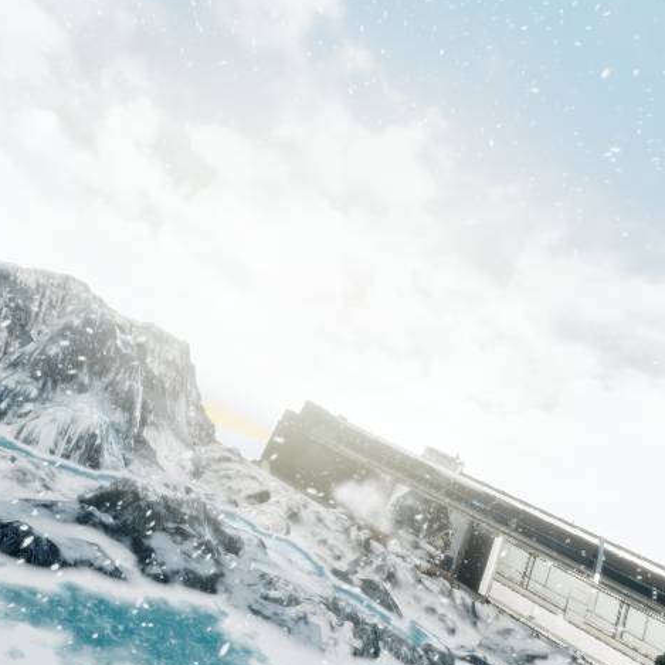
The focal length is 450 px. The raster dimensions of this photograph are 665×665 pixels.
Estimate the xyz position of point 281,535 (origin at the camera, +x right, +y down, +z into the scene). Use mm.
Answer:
(-2194, 8463, 20164)

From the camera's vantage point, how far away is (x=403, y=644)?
46.2 feet

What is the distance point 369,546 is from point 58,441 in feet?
46.0

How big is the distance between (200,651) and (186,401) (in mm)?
18481

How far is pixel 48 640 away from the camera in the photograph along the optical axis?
7.93 metres

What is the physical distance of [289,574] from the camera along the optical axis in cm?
1600

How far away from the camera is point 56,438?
1602 centimetres

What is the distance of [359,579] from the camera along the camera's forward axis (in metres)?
18.8

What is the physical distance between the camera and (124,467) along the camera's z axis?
717 inches

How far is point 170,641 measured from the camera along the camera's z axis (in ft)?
32.1

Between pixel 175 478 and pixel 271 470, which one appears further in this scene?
pixel 271 470

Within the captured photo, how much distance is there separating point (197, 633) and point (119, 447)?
10973 mm

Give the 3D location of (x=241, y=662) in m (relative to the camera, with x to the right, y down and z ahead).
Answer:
(-1.91, 6.81, 10.19)

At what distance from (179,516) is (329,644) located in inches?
208

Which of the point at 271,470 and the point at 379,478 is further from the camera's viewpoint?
the point at 271,470

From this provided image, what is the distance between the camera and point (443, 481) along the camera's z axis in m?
26.8

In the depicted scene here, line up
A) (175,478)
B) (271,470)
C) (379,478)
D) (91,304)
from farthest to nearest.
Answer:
(271,470) > (379,478) > (91,304) > (175,478)

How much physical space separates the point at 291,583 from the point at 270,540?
191 inches

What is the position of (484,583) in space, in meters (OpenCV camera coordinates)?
(7.01, 11.51, 22.54)

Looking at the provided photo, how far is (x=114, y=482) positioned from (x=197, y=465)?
9.75 meters

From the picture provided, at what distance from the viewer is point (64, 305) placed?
79.9ft

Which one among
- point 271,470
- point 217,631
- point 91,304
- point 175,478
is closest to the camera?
point 217,631
